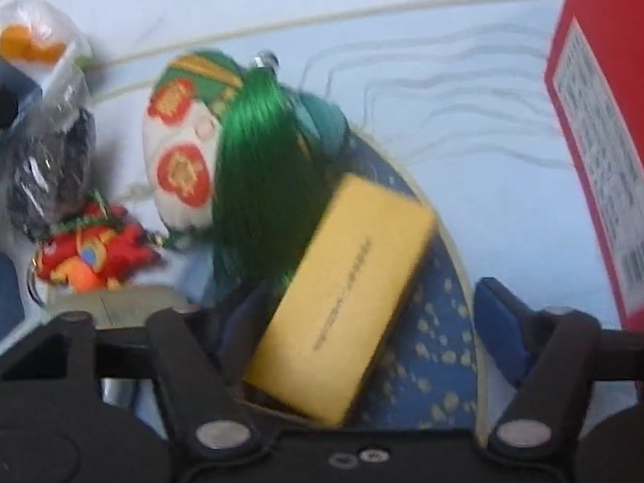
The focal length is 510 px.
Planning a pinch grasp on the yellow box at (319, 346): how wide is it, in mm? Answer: Maybe 28 millimeters.
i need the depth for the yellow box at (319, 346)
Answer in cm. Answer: It's 12.2 centimeters away.
